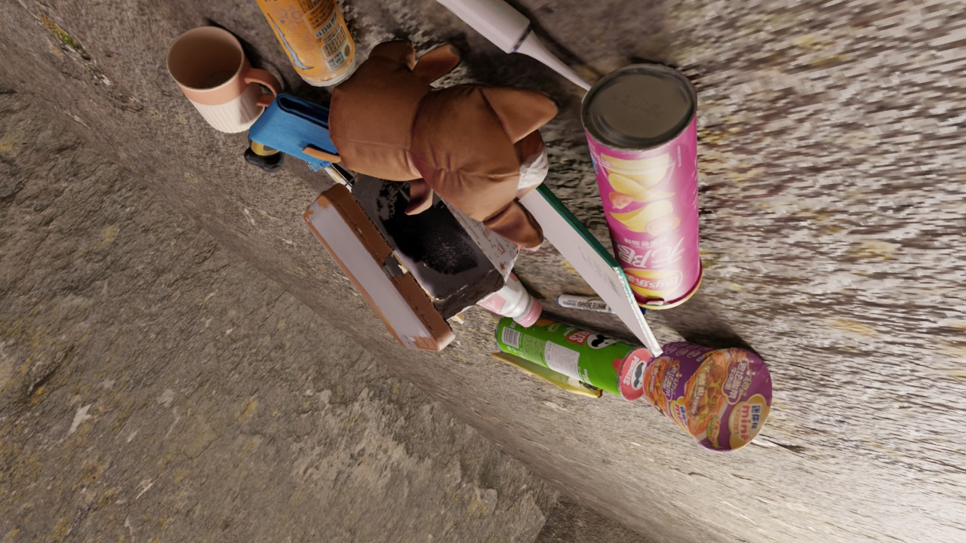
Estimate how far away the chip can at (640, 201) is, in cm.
50.1
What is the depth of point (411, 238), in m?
0.925
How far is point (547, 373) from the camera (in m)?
1.093
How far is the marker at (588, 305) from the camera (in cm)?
82.3
